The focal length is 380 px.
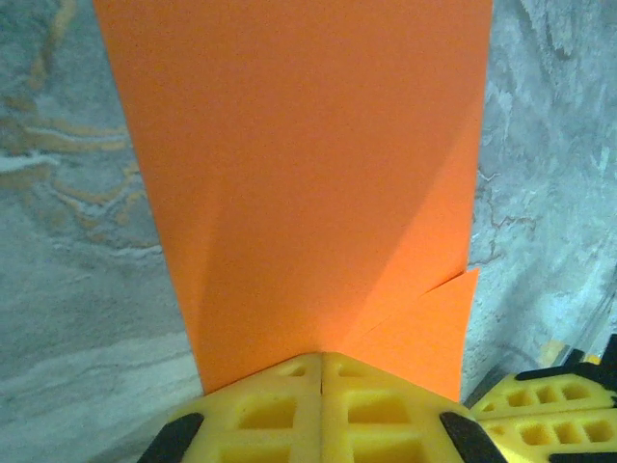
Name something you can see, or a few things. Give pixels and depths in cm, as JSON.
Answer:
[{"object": "sheet", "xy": [300, 164], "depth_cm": 7.4}]

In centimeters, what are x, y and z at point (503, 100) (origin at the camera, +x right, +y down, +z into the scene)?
(6.7, -4.6, 13.1)

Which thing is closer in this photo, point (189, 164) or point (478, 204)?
point (189, 164)

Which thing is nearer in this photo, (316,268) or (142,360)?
(142,360)

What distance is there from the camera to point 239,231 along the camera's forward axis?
2.69 inches

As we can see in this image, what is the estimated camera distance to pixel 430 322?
13.3cm

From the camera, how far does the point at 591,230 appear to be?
0.304 meters

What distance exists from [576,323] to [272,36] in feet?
1.405

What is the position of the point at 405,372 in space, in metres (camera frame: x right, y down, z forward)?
(0.032, 0.048, 0.129)

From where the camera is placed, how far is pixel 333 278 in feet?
0.295

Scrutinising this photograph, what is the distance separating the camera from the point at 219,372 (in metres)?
0.073

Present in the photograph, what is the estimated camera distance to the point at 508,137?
14.2 centimetres

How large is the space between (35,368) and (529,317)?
25.5cm

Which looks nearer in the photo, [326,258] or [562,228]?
[326,258]

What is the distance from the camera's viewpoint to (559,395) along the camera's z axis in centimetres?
16.9

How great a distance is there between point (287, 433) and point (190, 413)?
18mm

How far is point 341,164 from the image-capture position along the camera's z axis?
0.083 meters

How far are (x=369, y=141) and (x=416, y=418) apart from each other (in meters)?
0.057
